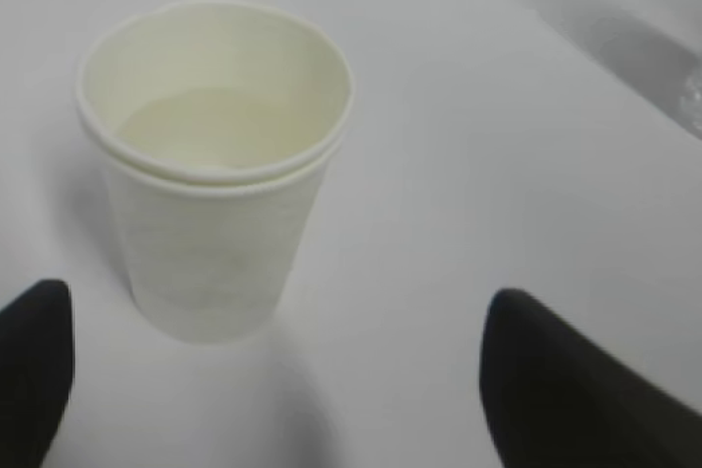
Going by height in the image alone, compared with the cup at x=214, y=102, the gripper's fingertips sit lower.
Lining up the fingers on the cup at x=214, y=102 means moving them 2.1 centimetres left and 1.2 centimetres up.
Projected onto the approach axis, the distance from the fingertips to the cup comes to 8.9 centimetres.
